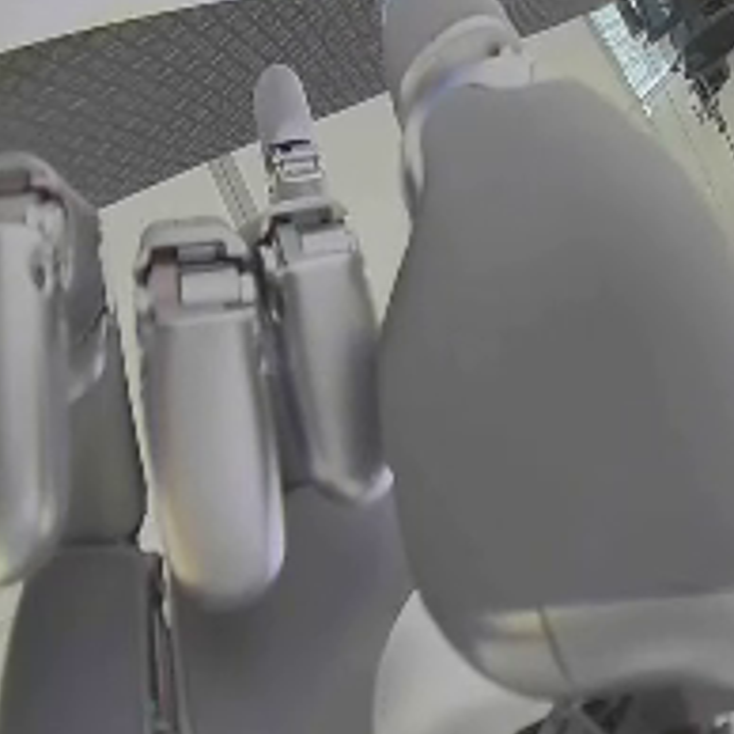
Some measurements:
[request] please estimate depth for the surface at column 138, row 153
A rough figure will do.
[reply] 23 centimeters
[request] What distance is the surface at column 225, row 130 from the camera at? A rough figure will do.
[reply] 27 centimeters
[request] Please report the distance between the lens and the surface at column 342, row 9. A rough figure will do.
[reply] 22 centimeters
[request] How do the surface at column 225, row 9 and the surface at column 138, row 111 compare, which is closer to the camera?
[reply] The surface at column 225, row 9
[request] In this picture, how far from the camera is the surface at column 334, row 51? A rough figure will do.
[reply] 26 centimeters
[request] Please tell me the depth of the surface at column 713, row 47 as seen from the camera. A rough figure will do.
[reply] 143 centimeters
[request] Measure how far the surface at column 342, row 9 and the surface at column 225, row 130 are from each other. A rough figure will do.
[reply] 9 centimeters
